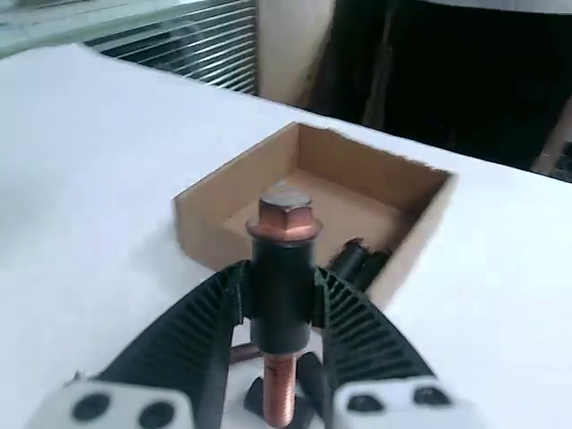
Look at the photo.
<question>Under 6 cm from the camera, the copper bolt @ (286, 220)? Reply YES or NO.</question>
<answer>NO.</answer>
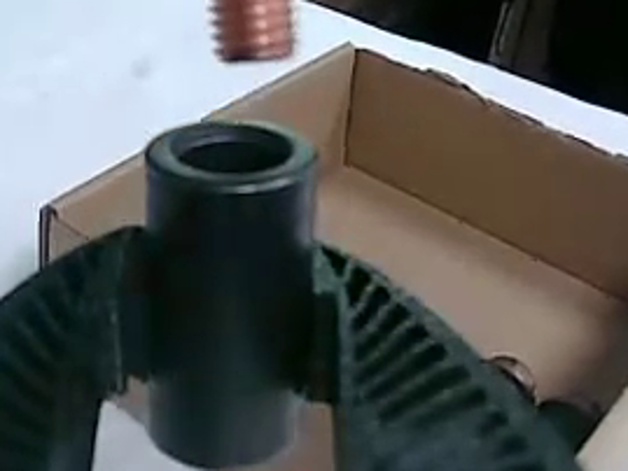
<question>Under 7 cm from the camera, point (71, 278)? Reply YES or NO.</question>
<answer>NO.</answer>
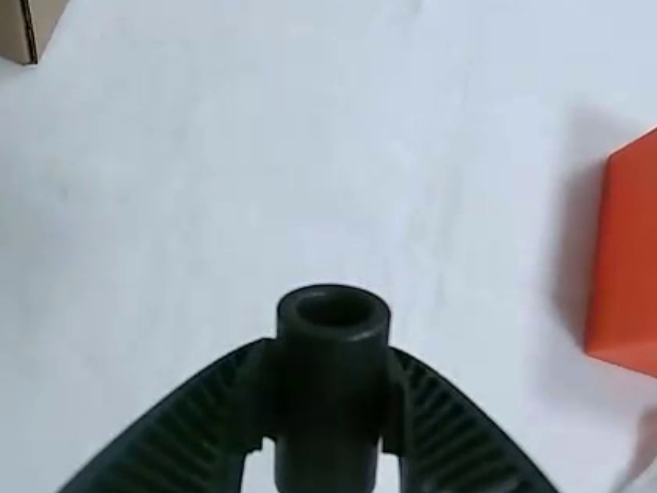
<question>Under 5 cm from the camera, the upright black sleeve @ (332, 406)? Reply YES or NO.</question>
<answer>NO.</answer>
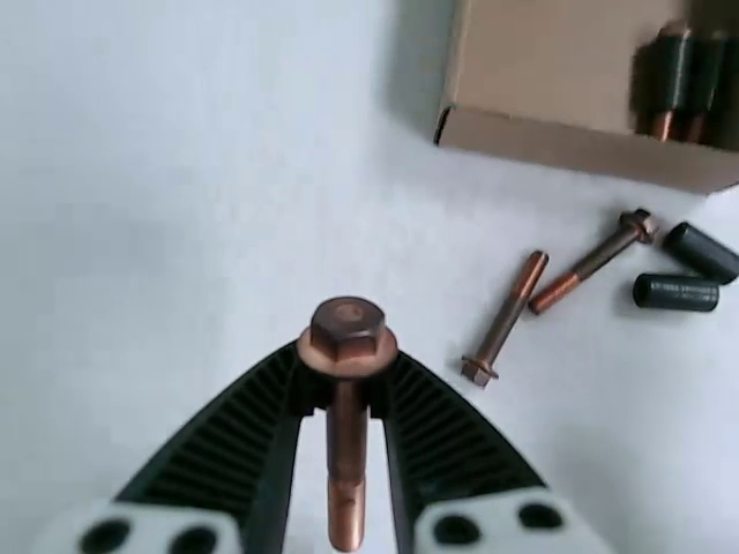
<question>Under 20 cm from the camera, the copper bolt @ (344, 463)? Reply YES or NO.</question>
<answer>YES.</answer>
